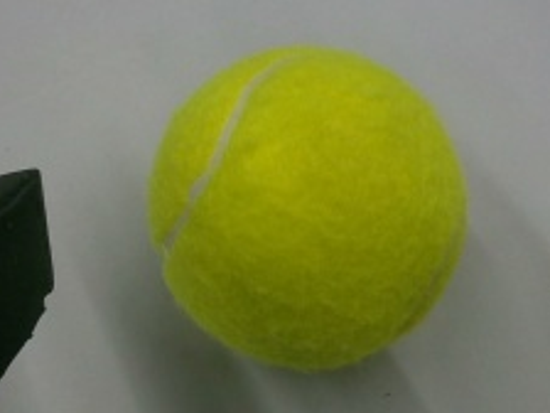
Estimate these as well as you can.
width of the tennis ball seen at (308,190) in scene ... 2.2 inches
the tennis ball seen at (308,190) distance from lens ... 3.3 inches
